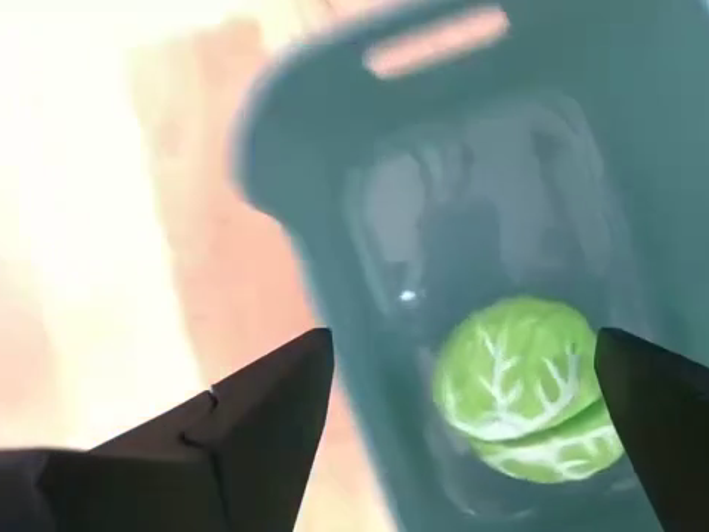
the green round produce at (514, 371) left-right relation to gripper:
Right.
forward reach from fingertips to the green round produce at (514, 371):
1.1 centimetres.
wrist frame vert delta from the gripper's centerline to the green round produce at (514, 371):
Down by 1.2 centimetres.
